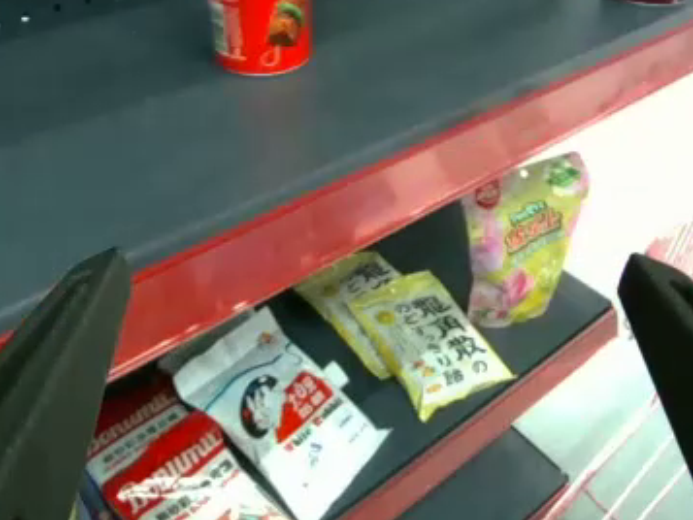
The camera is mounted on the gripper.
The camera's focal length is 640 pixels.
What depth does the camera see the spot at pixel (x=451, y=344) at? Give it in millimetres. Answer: about 753 mm
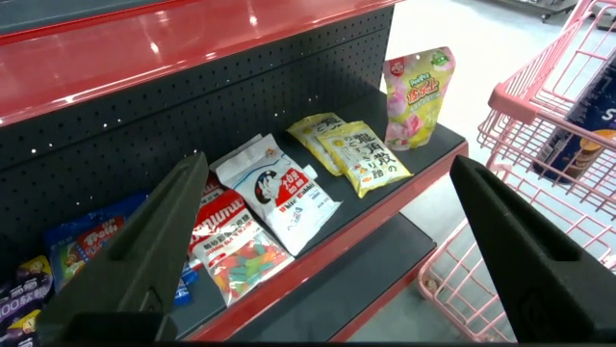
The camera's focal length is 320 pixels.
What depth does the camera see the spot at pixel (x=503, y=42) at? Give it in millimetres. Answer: about 2433 mm
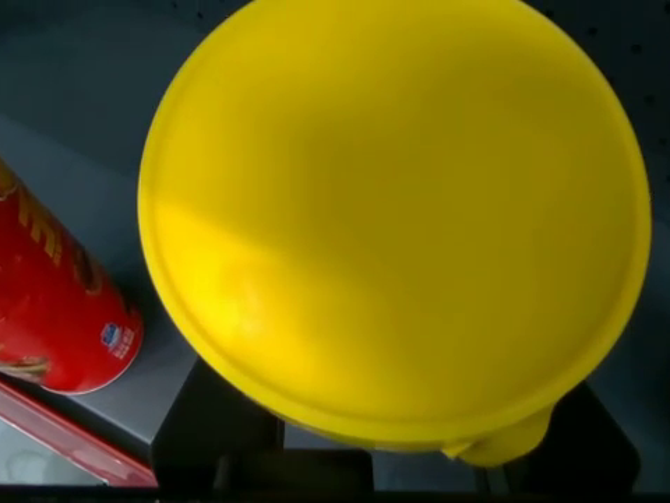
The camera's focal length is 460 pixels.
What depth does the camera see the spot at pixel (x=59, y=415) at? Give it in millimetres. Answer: about 248 mm
